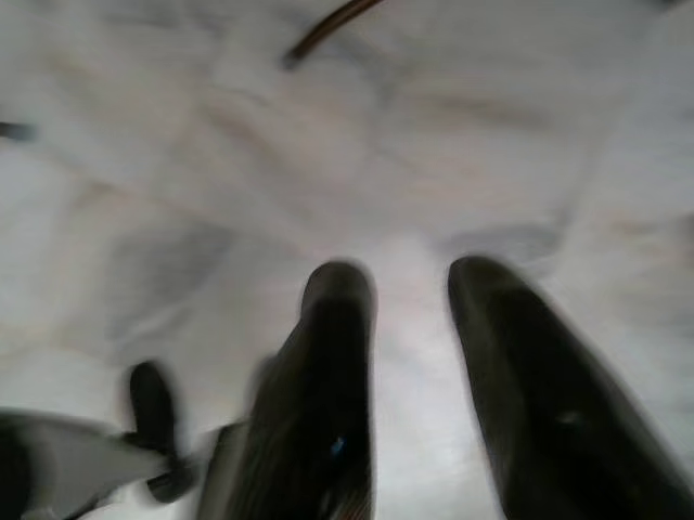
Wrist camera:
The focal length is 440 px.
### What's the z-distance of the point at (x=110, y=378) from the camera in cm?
~61.0 centimetres

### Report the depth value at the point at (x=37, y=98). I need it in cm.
~70.8 centimetres

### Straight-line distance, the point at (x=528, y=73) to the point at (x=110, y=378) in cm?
~78.6 centimetres

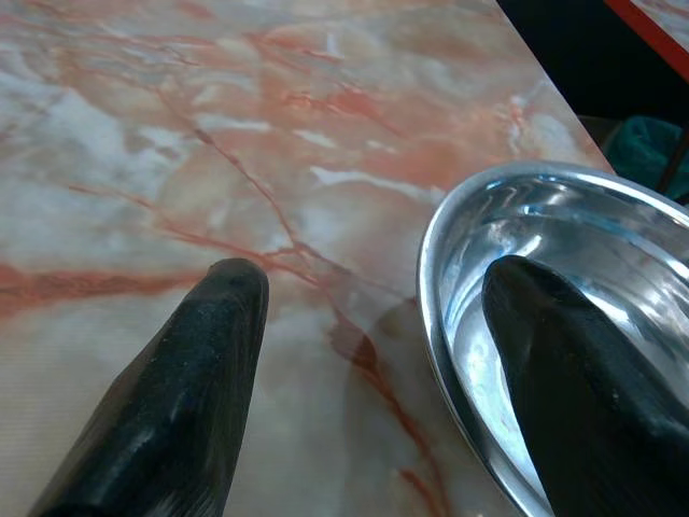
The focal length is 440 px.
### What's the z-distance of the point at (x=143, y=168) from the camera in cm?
~18.9 centimetres

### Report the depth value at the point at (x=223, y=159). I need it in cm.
~20.2 centimetres

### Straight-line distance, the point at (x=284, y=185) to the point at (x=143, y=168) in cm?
~6.1 centimetres

